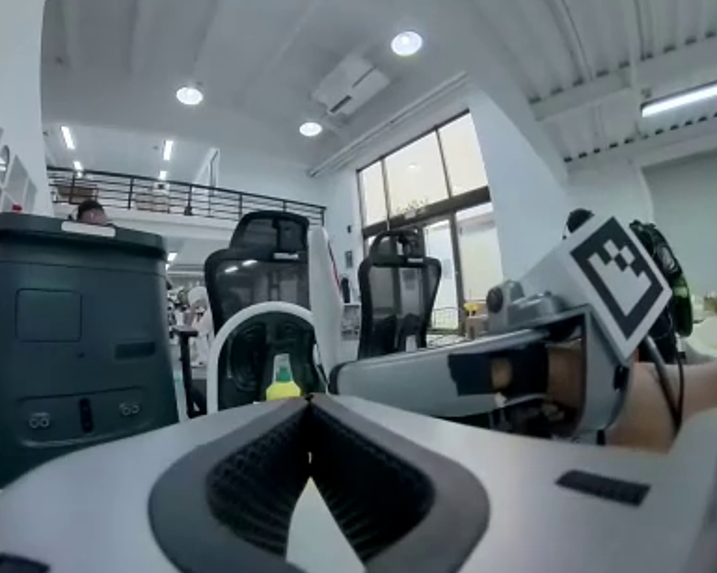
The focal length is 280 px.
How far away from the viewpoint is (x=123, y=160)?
165.61 inches

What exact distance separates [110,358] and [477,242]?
5.46 meters

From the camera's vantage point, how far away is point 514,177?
4171mm

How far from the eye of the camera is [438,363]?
0.428ft

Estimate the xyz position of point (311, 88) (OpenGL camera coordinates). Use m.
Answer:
(-0.784, 3.835, -4.629)

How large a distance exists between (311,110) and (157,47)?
323.2cm

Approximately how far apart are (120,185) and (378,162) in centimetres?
578.9

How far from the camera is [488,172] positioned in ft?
14.61

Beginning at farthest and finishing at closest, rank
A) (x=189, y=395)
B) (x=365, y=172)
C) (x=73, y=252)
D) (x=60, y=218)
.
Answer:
(x=365, y=172), (x=189, y=395), (x=73, y=252), (x=60, y=218)

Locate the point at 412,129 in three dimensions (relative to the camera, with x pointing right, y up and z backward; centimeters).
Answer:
(123.9, 333.2, -553.1)

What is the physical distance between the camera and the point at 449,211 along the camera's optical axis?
534.7cm

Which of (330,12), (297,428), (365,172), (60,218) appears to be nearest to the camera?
(297,428)

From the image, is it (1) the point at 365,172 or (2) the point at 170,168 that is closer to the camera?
(2) the point at 170,168

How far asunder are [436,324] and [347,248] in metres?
2.91

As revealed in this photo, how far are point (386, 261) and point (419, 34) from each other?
15.351ft

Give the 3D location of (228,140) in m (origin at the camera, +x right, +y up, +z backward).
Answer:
(-2.711, 3.152, -5.101)

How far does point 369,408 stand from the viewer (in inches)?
3.83

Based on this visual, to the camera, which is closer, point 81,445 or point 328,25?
point 81,445

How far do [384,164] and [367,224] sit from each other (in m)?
1.51

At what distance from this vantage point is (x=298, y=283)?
993 mm

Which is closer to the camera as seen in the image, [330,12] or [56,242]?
[56,242]

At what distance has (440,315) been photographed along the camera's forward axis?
5.65m

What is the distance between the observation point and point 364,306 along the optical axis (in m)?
1.24
